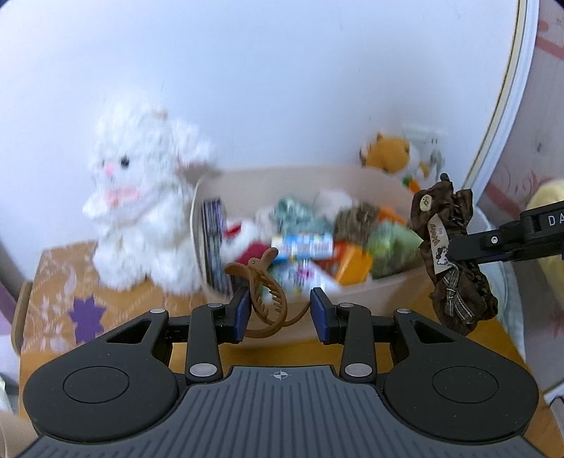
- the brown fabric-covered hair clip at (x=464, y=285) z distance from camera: 7 inches
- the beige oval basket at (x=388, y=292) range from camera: 10 inches
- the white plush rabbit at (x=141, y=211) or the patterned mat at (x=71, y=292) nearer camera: the white plush rabbit
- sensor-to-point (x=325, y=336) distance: 4 inches
